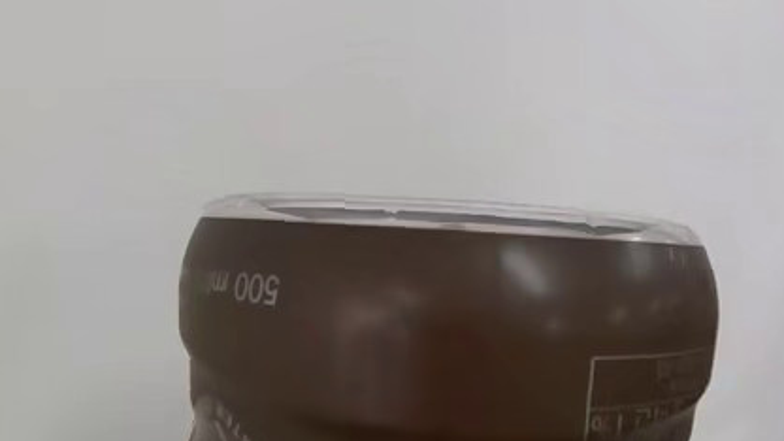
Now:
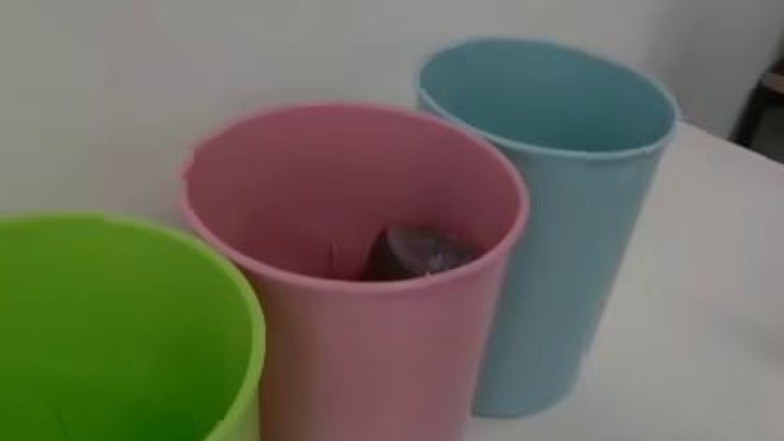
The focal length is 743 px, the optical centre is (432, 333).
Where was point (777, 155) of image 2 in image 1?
out of view
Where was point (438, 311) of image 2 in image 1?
out of view
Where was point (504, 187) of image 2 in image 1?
out of view
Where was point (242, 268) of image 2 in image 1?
out of view
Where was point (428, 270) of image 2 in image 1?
out of view
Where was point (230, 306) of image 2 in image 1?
out of view
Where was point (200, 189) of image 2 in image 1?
out of view
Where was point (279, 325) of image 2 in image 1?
out of view
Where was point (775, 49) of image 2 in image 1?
out of view
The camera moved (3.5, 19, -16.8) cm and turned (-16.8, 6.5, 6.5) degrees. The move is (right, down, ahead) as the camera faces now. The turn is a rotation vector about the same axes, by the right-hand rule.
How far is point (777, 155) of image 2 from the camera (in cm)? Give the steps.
In image 1: out of view, so can't triangulate
Estimated depth: about 174.5 cm
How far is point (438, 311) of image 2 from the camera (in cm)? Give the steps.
In image 1: out of view, so can't triangulate
Estimated depth: about 31.6 cm
